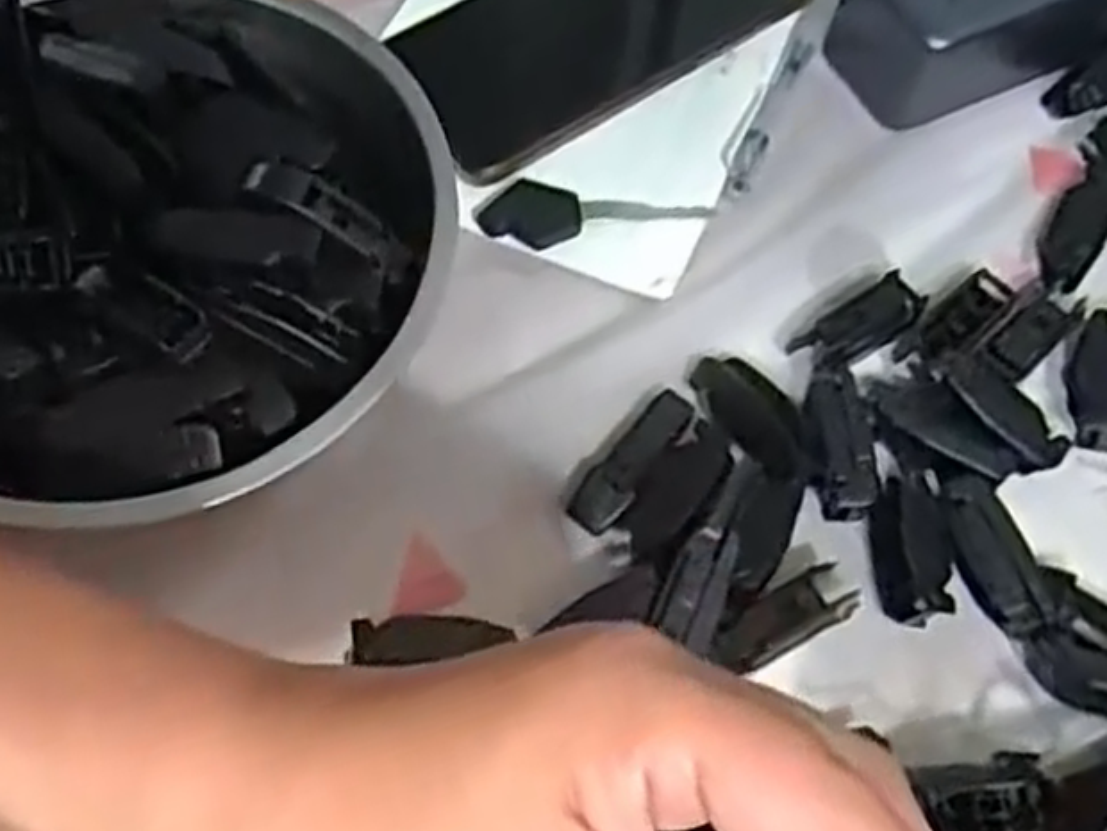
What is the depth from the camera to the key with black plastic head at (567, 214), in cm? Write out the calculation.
Opposite edges: (499, 191), (706, 221)
Actual size across the line of sight ~ 7.5 cm
Size in the image = sqrt((706 - 499)**2 + (221 - 191)**2) = 209 px
Focal length ~ 1200 px
Distance = focal length * actual size / size in the image = 1200 * 7.5 / 209 = 43.1 cm
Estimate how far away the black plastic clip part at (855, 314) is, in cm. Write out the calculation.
Opposite edges: (787, 354), (903, 279)
Actual size across the line of sight ~ 4.8 cm
Size in the image = sqrt((903 - 787)**2 + (354 - 279)**2) = 138 px
Distance = focal length * actual size / size in the image = 1200 * 4.8 / 138 = 41.7 cm
